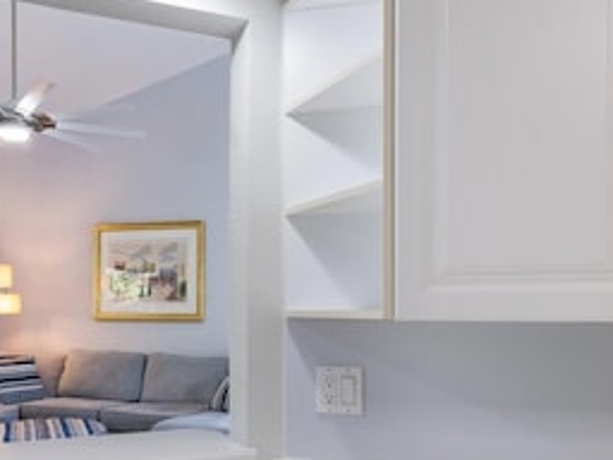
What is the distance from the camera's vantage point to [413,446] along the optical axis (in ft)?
5.29

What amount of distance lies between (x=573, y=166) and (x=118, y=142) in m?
6.23

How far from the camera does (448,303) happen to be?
127 cm

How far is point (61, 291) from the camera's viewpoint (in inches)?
278

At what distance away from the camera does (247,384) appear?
5.55 feet

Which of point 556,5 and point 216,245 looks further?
point 216,245

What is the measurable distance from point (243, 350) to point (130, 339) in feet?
17.2

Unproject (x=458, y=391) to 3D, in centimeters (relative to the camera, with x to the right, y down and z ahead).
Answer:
(32, 34, 158)

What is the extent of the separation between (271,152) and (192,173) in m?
5.00

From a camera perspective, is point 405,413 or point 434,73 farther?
point 405,413

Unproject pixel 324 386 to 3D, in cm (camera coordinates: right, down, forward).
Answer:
(4, 36, 170)

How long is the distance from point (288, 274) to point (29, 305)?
19.8 ft

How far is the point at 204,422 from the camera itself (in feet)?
16.7

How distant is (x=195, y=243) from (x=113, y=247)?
2.81ft

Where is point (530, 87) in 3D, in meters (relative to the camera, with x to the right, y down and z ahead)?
(0.36, -0.22, 1.26)

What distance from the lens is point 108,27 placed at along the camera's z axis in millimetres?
5401

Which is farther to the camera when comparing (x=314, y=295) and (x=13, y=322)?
(x=13, y=322)

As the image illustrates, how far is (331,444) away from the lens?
66.3 inches

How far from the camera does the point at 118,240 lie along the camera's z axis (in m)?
6.87

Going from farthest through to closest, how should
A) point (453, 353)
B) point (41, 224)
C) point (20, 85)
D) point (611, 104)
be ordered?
1. point (41, 224)
2. point (20, 85)
3. point (453, 353)
4. point (611, 104)

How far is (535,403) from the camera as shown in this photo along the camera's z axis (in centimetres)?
152

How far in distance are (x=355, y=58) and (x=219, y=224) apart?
4.87 meters

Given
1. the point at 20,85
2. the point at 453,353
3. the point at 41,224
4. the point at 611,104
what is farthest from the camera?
the point at 41,224
